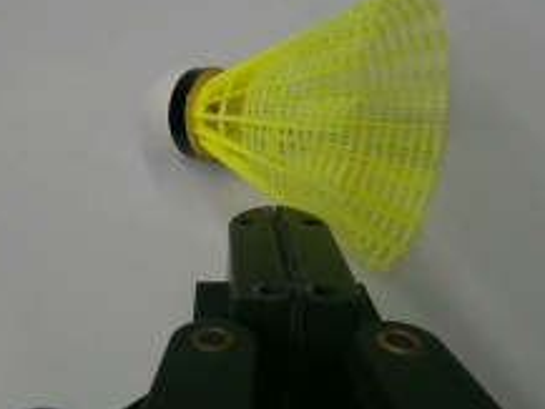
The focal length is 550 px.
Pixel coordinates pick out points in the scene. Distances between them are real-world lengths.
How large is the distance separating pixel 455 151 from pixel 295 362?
0.330 feet

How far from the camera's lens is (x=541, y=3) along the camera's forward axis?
174mm

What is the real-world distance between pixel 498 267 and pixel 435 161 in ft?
0.107

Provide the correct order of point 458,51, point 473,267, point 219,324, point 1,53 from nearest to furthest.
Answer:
point 219,324 → point 473,267 → point 458,51 → point 1,53

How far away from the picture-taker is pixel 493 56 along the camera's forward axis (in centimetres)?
16.8

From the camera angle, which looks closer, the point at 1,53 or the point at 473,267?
the point at 473,267

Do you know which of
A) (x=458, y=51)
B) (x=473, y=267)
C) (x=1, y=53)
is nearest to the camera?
(x=473, y=267)

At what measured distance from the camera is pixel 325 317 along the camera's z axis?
7.6cm

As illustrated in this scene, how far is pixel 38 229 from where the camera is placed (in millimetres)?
167

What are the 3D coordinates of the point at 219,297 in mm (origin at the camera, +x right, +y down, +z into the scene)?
(-9, 15, 88)

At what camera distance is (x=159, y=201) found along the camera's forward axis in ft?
0.539

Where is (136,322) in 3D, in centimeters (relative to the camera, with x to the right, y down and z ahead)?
(-3.8, 3.3, 15.0)

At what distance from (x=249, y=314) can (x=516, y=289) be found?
88mm

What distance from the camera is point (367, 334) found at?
7.3cm

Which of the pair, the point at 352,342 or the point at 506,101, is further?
the point at 506,101

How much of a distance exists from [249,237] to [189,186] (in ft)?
0.239

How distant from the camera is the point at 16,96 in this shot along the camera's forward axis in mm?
191

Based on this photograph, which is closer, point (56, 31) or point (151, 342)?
point (151, 342)

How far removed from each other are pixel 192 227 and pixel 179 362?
9.5 cm

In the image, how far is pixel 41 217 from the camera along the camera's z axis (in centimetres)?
16.9

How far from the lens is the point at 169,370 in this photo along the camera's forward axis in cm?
6.4

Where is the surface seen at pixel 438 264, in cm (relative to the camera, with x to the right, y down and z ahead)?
(4.2, 1.5, 14.4)

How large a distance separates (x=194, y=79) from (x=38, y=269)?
75 millimetres
